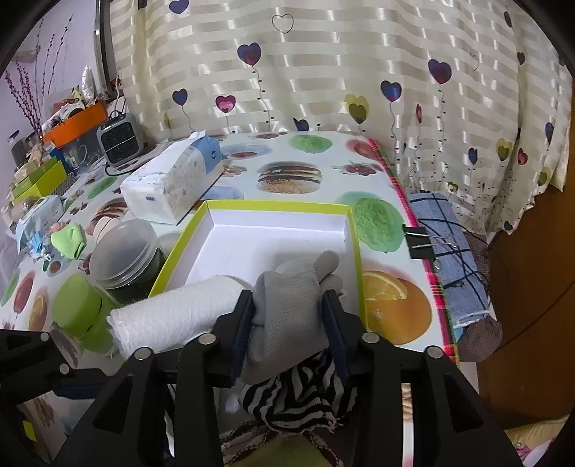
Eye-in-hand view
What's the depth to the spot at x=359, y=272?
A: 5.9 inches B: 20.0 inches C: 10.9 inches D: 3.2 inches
A
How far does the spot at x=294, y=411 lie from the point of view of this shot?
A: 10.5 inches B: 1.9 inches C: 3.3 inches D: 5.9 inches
C
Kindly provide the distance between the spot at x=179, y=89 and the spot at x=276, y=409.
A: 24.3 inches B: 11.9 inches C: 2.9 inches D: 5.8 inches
A
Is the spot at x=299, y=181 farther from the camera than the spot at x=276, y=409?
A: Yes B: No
A
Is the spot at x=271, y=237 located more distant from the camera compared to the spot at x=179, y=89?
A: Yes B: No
B
